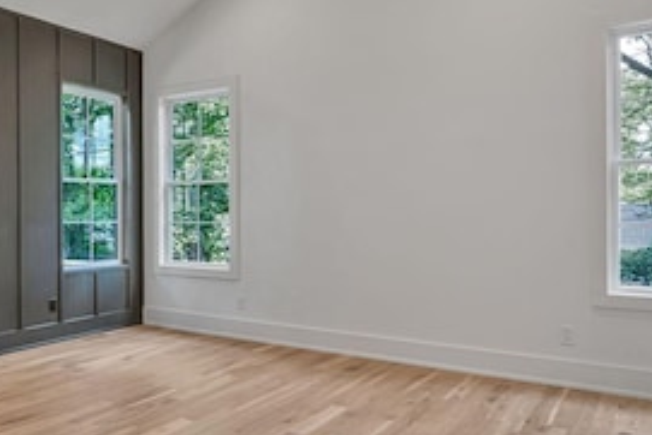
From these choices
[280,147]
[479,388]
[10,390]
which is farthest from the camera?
[280,147]

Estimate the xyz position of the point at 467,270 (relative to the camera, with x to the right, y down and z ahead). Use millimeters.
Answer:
(957, 376, 5259)

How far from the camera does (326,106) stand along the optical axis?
5.73m

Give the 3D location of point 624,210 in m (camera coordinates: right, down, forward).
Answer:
(1.85, -0.06, 4.94)

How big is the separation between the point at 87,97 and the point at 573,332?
4420mm

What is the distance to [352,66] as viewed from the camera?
18.5 feet

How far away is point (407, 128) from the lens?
5438 millimetres

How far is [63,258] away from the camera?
227 inches

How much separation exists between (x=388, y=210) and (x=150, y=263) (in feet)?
8.23

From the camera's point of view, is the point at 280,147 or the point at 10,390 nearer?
the point at 10,390

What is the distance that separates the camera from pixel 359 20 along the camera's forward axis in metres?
5.59

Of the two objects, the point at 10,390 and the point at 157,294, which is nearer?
the point at 10,390

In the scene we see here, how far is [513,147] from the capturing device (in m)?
5.12

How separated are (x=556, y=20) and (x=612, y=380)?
2395mm

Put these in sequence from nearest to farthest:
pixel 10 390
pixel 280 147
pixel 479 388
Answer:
pixel 10 390 → pixel 479 388 → pixel 280 147

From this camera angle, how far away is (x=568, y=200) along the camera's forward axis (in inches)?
196

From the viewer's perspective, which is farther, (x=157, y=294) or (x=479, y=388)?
(x=157, y=294)

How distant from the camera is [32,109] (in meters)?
5.40

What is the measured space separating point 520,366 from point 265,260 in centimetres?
213

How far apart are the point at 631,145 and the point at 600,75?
494mm

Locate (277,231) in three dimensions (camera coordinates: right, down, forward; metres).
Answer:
(-0.46, 0.12, 5.92)

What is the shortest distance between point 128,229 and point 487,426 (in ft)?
12.7

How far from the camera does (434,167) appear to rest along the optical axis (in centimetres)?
535
